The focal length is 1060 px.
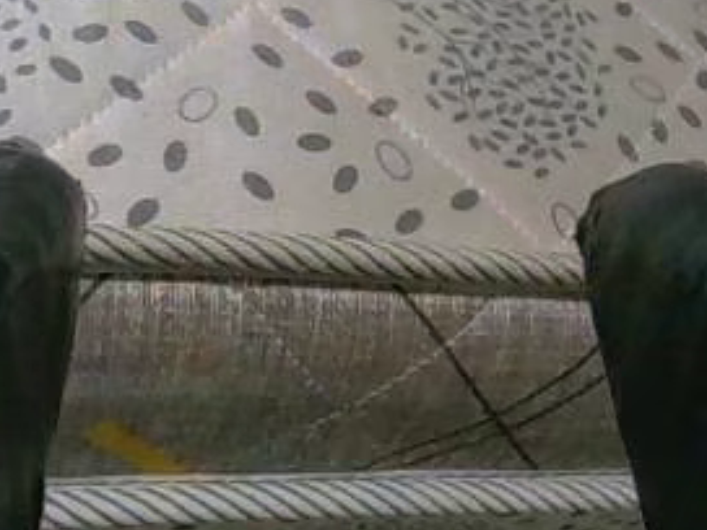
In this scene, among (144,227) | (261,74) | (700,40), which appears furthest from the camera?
(700,40)

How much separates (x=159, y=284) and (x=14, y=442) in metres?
0.16

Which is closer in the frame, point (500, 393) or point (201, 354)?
point (201, 354)

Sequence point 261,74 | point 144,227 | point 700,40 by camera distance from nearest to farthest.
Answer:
point 144,227, point 261,74, point 700,40

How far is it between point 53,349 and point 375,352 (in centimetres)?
17.7

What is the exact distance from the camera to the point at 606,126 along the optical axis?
311 mm

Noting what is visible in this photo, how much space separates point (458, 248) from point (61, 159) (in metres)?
0.10

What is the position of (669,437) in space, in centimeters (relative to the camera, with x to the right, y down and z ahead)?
(2.5, 1.4, 8.9)

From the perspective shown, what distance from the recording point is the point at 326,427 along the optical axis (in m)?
0.27

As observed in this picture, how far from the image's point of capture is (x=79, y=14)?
0.836 feet

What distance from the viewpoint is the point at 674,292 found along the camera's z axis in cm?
8.6

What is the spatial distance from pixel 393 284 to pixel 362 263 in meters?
0.01

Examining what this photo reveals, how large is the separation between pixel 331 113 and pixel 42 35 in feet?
0.25

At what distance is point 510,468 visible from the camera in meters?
0.31

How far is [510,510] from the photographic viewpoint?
12.46 inches

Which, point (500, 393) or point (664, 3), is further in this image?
point (664, 3)

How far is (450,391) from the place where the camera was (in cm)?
27.8

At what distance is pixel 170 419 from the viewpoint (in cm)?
25.4

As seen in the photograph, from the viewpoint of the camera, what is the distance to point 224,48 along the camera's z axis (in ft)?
0.88

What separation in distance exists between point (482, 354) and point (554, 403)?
3.3 centimetres

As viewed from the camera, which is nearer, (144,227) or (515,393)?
(144,227)

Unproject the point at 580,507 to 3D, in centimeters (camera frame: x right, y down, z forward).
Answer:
(6.7, 7.1, 32.7)

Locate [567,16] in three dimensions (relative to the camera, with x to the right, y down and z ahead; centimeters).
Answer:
(6.7, -7.8, 32.7)
